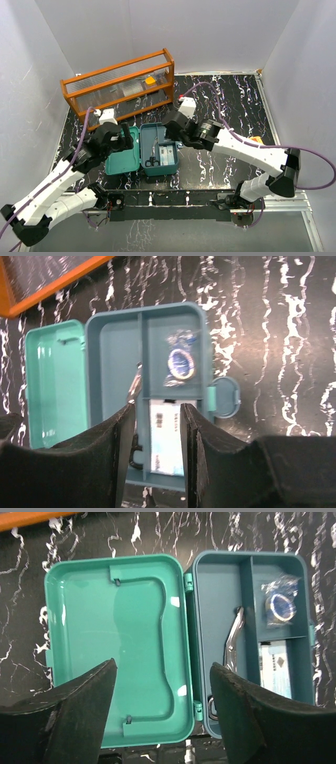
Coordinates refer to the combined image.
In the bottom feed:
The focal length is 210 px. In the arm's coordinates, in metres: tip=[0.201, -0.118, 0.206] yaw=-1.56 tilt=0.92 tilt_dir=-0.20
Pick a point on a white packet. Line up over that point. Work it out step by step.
White packet: at (275, 669)
Spot straight below the gripper: (141, 656)
Offset right in the image ≈ 0.177 m
Offset up in the image ≈ -0.019 m
Image right, in the arm's axes = (cos(yaw), sin(yaw)) = (cos(-1.56), sin(-1.56)) = (0.011, -1.000)
Image up, in the arm's axes = (-sin(yaw), cos(yaw)) = (1.000, 0.011)
Move = offset right × image right + offset up × image up = 0.177 × (0.011, -1.000) + (-0.019) × (1.000, 0.011) = (-0.017, -0.177) m
Goal = tip + move = (0.201, -0.118) + (-0.017, -0.177) = (0.184, -0.295) m
Length of the move = √((-0.017)² + (-0.177)²) = 0.178 m
Lined up already (within 0.02 m)? 0.178 ≥ 0.02, so no
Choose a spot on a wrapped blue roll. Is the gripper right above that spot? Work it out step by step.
Wrapped blue roll: at (280, 603)
Spot straight below the gripper: (141, 656)
Offset right in the image ≈ 0.176 m
Offset up in the image ≈ 0.067 m
Image right, in the arm's axes = (cos(yaw), sin(yaw)) = (cos(-1.56), sin(-1.56)) = (0.011, -1.000)
Image up, in the arm's axes = (-sin(yaw), cos(yaw)) = (1.000, 0.011)
Move = offset right × image right + offset up × image up = 0.176 × (0.011, -1.000) + 0.067 × (1.000, 0.011) = (0.069, -0.175) m
Goal = tip + move = (0.201, -0.118) + (0.069, -0.175) = (0.270, -0.293) m
Length of the move = √(0.069² + (-0.175)²) = 0.188 m
Lined up (within 0.02 m)? 0.188 ≥ 0.02, so no
